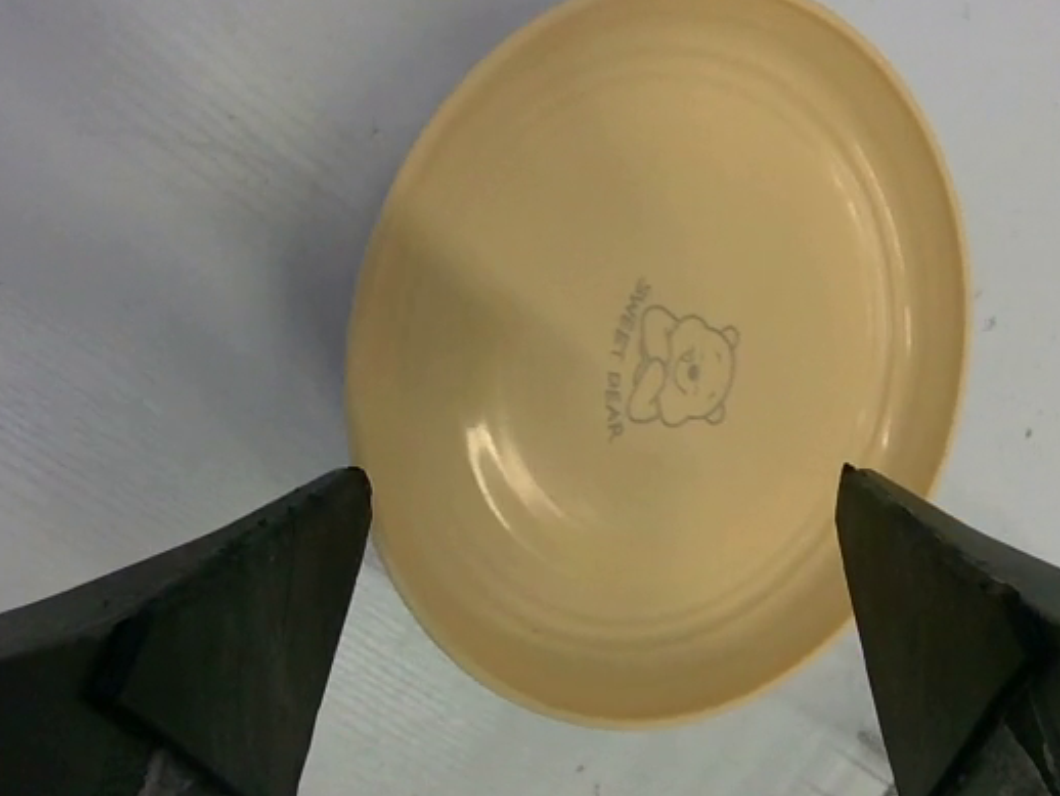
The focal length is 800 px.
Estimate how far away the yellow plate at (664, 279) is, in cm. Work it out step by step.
Physical size: about 19.0 cm
Edges: (459, 660), (851, 29)
Size in the image = sqrt((851 - 459)^2 + (660 - 29)^2) = 743 px
Distance from the camera = focal length * physical size / size in the image = 800 * 19.0 / 743 = 20.5 cm
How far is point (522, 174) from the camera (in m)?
0.194
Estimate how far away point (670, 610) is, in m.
0.239
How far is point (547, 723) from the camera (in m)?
0.261
